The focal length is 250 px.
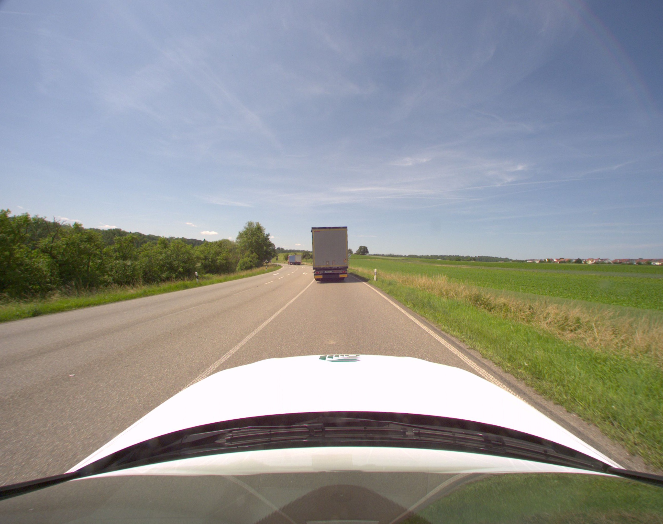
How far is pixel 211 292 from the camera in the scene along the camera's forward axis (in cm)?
1335

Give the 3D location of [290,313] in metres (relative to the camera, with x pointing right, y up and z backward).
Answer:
(-1.38, -1.57, -7.55)

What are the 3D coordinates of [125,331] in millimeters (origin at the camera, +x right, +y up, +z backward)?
(-4848, -1608, -5723)

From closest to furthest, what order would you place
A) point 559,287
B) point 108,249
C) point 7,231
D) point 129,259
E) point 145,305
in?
point 145,305 < point 7,231 < point 108,249 < point 129,259 < point 559,287

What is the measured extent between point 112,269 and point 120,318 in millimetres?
18743

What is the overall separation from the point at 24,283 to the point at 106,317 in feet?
50.9

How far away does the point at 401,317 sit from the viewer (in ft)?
22.1

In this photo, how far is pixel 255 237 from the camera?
7412cm

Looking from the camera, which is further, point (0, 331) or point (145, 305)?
point (145, 305)

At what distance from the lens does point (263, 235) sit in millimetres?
77660

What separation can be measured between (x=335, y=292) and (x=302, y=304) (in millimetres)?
3601

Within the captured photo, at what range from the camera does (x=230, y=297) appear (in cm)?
1107

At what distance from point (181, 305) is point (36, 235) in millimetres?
15379

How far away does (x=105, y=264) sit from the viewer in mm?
19464

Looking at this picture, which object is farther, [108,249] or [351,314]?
[108,249]

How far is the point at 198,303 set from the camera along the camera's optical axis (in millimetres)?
9641

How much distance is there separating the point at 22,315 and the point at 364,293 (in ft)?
38.7

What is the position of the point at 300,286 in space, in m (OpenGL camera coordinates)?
(-2.28, -1.64, -16.07)

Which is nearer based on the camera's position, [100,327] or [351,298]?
[100,327]

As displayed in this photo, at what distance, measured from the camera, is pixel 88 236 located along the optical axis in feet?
57.7

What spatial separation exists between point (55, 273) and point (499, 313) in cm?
2560

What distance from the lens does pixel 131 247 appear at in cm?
2179

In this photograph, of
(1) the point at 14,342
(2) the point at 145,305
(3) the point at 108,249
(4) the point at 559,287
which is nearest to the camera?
(1) the point at 14,342
